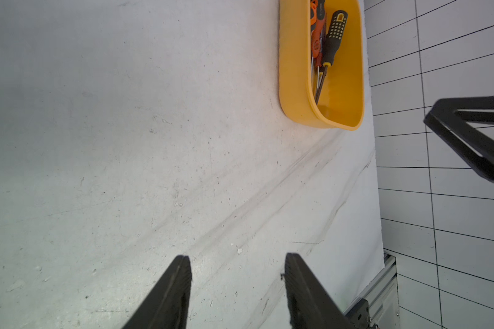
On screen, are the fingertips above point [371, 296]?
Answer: yes
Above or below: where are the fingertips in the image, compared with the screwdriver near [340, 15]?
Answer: below
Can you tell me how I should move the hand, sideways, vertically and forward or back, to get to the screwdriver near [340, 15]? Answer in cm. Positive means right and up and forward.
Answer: (18.8, 11.1, 34.9)
